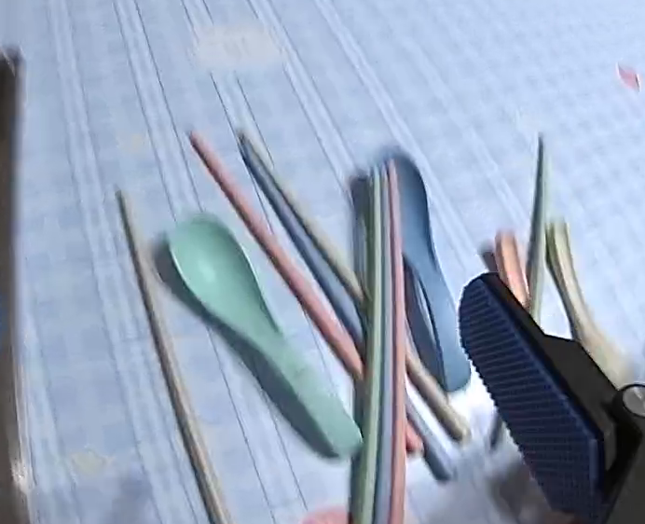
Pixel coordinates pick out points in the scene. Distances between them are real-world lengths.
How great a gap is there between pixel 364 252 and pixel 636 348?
20.1cm

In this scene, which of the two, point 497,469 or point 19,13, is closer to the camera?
point 497,469

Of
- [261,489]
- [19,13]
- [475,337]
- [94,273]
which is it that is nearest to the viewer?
[475,337]

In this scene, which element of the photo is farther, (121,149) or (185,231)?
(121,149)

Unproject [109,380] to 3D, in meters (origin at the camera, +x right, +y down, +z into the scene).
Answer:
(-0.102, 0.063, 0.268)

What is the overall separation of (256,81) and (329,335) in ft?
0.59

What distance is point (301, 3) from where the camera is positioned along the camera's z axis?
0.41 meters

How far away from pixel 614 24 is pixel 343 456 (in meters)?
0.50

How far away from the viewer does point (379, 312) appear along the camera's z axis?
0.991 ft

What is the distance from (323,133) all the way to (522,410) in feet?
0.96

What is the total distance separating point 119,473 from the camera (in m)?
0.25

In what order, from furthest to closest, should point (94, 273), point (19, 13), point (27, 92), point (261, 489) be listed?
point (19, 13), point (27, 92), point (94, 273), point (261, 489)

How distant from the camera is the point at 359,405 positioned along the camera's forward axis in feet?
0.96

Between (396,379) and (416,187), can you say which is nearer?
(396,379)

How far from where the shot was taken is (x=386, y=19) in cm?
42.8

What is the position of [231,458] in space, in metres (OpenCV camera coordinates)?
(-0.040, 0.097, 0.267)

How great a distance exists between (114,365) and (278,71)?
0.23 metres

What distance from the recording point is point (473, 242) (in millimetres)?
353

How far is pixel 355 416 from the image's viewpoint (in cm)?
29.0

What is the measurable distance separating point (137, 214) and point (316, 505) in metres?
0.18

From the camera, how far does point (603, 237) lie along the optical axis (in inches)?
14.91

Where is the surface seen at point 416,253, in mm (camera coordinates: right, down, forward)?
(53, -4, 324)

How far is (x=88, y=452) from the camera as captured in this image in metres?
0.25
